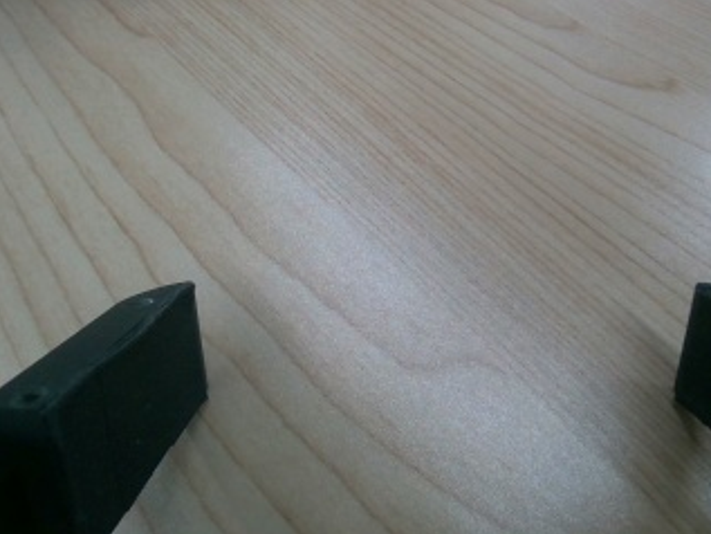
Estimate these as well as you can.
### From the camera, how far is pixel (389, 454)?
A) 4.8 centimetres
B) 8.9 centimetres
B

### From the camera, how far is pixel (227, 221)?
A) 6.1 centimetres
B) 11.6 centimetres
B

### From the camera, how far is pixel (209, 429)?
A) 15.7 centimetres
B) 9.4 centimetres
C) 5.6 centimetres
B

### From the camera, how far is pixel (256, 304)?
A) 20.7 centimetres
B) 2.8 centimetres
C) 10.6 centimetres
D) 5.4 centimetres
C

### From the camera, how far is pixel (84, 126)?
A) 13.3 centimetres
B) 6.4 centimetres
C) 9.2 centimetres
A

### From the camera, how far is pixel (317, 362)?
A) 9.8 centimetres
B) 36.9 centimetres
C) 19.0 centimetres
A

